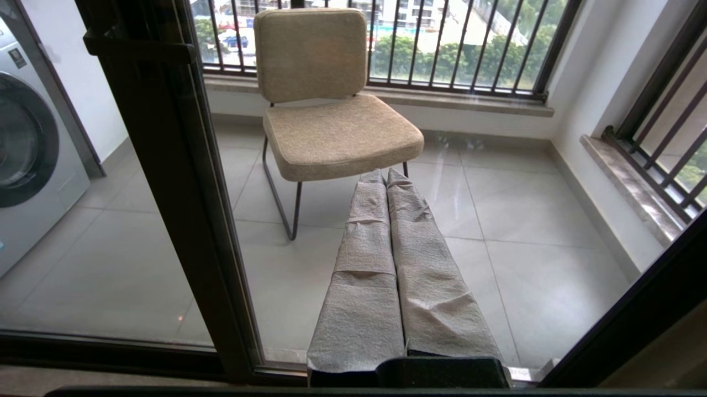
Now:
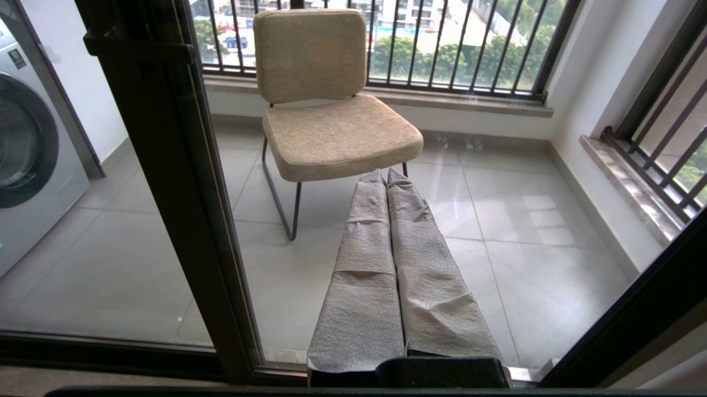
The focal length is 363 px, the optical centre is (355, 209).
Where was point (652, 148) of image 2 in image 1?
[653, 147]
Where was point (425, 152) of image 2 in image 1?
[425, 152]
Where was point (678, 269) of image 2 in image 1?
[679, 269]
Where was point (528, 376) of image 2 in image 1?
[528, 376]
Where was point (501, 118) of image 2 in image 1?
[501, 117]
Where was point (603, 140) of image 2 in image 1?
[604, 139]
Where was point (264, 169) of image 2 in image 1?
[265, 169]
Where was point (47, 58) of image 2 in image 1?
[47, 58]
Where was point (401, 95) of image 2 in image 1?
[402, 95]
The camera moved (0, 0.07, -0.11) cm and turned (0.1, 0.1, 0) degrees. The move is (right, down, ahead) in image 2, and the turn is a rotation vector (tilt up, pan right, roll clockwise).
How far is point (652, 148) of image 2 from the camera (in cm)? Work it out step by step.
Match in image 1: (653, 147)
Lens distortion: small
Corrected for the turn = (653, 147) rotated by (-0.1, -0.1, 0) degrees = (652, 148)
Parallax in x = 652 − 652 = 0 px, too small to triangulate
Depth ≈ 160.9 cm
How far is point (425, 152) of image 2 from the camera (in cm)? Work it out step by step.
Match in image 1: (425, 152)
Lens distortion: small
Corrected for the turn = (425, 152) rotated by (-0.1, -0.1, 0) degrees = (424, 153)
Parallax in x = 424 − 425 = -1 px, too small to triangulate
Depth ≈ 209.2 cm
